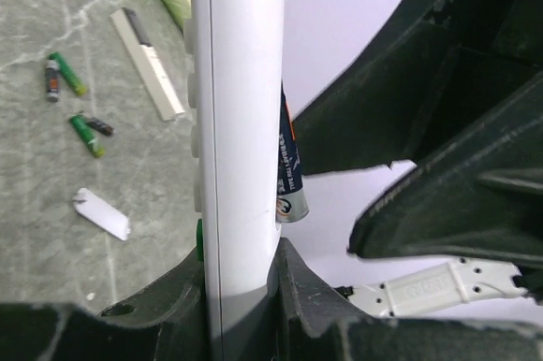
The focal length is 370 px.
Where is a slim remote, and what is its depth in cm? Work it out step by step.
Location: (145, 50)
Opposite edges: (119, 9), (175, 117)
Size in the image = √((175 − 119)² + (117 − 9)²) = 122 px
Actual size ≈ 15.4 cm
Depth = focal length × actual size / size in the image = 370 × 15.4 / 122 = 46.7 cm
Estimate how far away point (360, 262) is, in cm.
79.2
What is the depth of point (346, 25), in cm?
73.7
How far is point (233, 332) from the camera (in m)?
0.094
